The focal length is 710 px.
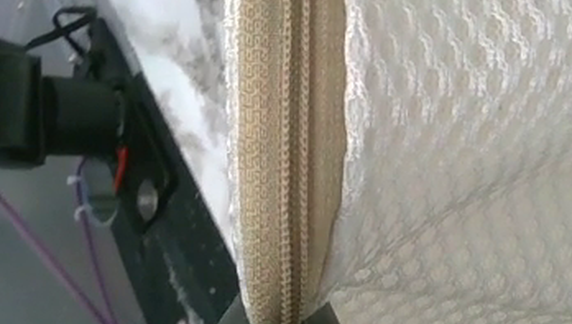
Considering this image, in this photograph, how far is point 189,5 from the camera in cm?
51.5

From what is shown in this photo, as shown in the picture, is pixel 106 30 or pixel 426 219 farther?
pixel 106 30

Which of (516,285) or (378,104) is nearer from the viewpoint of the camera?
(378,104)

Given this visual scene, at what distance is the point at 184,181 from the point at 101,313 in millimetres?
187

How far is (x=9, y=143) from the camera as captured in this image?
19.65 inches

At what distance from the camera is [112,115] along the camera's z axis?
0.57 meters

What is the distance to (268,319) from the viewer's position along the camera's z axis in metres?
0.11

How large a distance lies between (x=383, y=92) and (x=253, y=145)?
0.02 metres

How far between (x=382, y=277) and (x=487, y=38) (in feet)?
0.15

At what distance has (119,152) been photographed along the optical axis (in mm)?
583

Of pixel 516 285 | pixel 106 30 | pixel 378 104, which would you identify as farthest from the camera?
pixel 106 30

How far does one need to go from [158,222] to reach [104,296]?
0.12 m

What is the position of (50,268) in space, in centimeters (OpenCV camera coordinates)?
(-24.1, 11.0, 73.4)

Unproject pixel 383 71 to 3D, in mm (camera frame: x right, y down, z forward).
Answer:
(15, -14, 112)

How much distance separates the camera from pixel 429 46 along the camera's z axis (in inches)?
4.49

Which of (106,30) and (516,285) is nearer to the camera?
(516,285)

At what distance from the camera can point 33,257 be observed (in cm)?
77.7

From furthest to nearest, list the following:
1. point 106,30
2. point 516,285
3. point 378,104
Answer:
point 106,30
point 516,285
point 378,104

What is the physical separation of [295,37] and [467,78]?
0.03 metres

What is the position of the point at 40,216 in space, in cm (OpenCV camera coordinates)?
(-25.7, 5.8, 75.6)

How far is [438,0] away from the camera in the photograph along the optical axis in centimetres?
11.7

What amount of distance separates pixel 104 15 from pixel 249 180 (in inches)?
22.32

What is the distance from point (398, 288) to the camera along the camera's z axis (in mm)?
135
